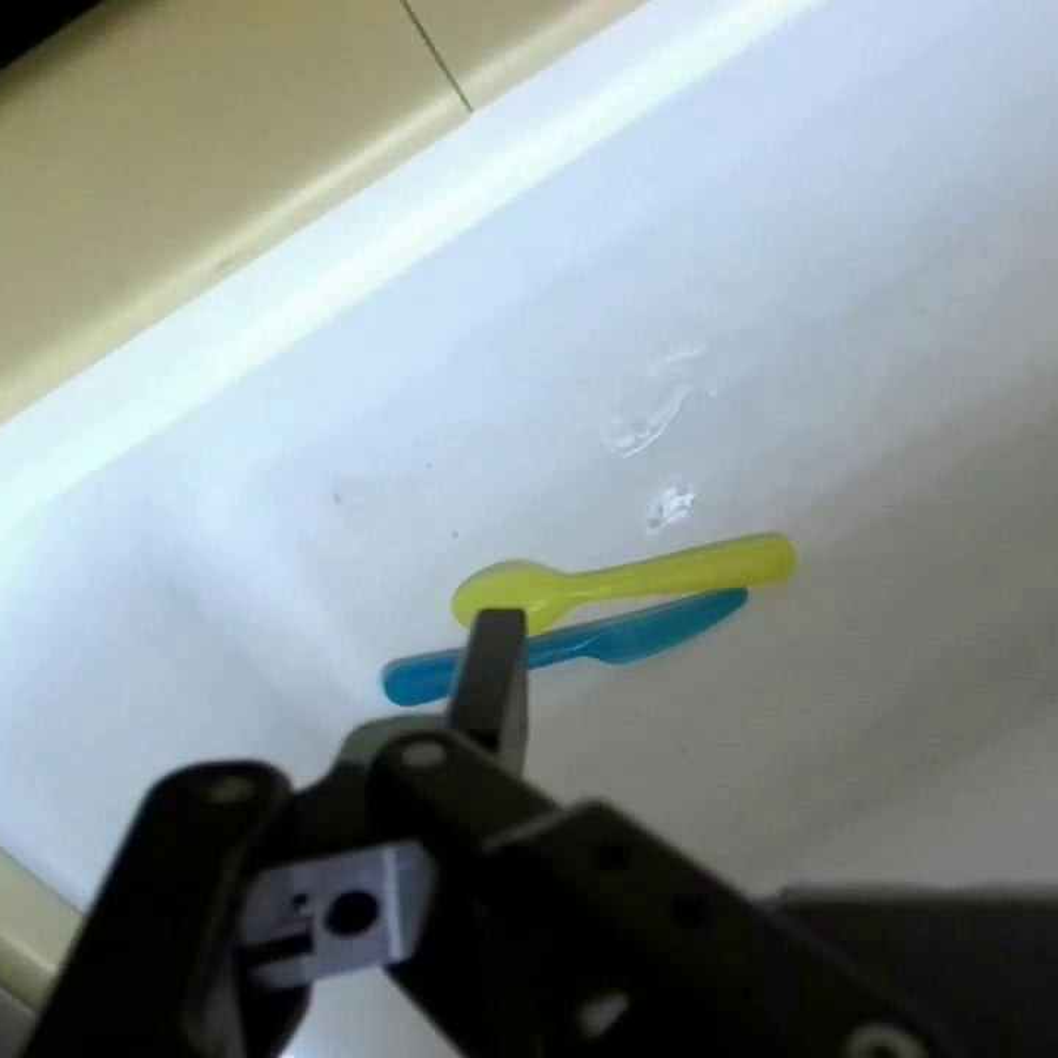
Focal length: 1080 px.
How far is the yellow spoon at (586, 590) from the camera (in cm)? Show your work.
Actual size: about 15.9 cm
Edges: (451, 605), (793, 568)
Size in pixels = sqrt((793 - 451)^2 + (605 - 568)^2) = 344 px
Distance = focal length * actual size / size in pixels = 1080 * 15.9 / 344 = 49.9 cm
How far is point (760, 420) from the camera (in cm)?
47.3
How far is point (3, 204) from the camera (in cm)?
21.8
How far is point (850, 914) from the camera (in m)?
0.094
